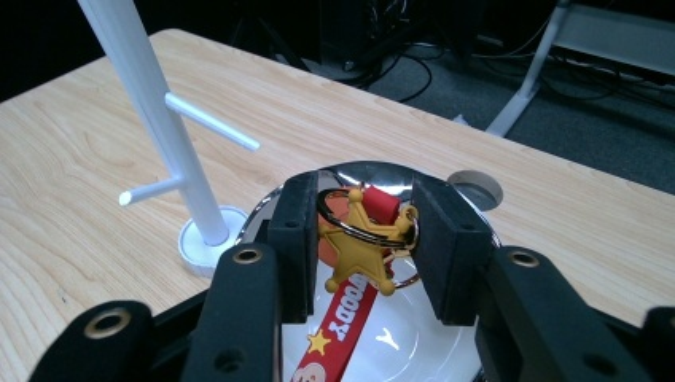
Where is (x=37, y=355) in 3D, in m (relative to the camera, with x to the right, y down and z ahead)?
(-0.199, 0.110, 0.228)

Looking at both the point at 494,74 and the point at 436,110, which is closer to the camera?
the point at 436,110

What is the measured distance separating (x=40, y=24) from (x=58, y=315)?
77.8 centimetres

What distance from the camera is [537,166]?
1.073 feet

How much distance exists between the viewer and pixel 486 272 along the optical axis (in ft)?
0.24

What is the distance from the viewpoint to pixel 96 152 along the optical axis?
36.5 cm

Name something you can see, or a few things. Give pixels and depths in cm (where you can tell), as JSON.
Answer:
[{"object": "white stand", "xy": [163, 120], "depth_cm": 18.3}, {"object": "metal ring", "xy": [351, 225]}, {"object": "red strap", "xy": [343, 323]}, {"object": "shiny silver bowl", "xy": [414, 338], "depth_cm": 21.4}, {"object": "keychain", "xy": [355, 253], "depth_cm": 9.8}]

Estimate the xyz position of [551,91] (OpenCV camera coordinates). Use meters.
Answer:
(0.951, -0.439, 1.522)

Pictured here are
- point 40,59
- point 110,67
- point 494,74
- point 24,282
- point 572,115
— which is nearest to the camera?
point 24,282

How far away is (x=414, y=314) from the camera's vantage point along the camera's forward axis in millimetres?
223

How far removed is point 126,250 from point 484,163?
32.7 centimetres

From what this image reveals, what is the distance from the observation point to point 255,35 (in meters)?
1.44

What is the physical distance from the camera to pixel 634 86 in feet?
5.00

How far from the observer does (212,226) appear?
0.25 m

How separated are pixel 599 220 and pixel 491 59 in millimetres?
1656

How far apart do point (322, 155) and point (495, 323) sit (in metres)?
0.29

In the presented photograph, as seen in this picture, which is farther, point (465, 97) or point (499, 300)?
point (465, 97)

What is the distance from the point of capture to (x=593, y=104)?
1.46m
